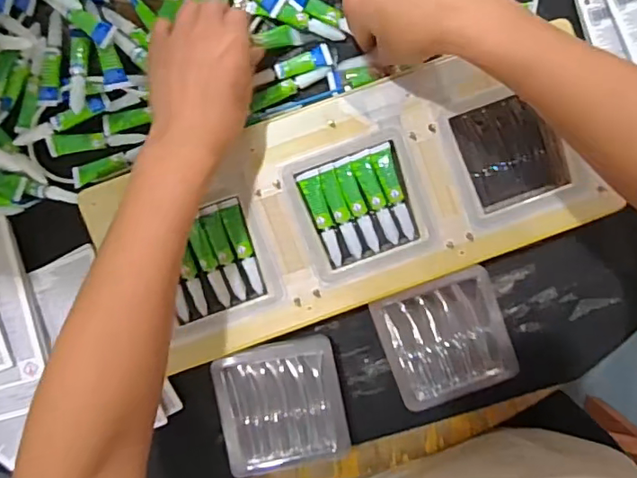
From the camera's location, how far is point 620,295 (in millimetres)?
503

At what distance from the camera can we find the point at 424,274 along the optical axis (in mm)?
461

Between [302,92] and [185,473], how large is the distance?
362 millimetres

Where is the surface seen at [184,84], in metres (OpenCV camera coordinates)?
(-0.090, -0.105, 0.366)

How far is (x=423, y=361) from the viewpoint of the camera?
1.591 feet

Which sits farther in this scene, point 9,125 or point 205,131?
point 9,125

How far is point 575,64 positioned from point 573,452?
1.039 feet

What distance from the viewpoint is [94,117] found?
46.2 cm

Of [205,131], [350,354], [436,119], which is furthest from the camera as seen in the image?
[350,354]

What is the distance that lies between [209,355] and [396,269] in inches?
6.76

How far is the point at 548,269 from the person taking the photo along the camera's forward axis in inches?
19.78

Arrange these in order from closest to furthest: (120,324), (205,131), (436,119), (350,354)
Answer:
(120,324)
(205,131)
(436,119)
(350,354)

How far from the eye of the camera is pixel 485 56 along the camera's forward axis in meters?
0.33

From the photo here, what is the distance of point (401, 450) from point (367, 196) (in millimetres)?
249

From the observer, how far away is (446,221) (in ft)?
1.49

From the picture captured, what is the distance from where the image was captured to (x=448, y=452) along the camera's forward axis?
523mm

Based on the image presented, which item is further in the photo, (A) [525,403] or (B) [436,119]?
(A) [525,403]

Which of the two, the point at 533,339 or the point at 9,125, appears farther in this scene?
the point at 533,339

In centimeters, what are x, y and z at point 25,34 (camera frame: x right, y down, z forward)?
(-24.5, -17.2, 45.2)

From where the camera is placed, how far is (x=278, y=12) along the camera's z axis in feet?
1.47

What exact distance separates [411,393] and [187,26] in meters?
0.35

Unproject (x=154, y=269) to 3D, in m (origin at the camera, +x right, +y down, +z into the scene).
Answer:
(-0.100, 0.018, 0.341)

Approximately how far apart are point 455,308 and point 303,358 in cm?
13.9
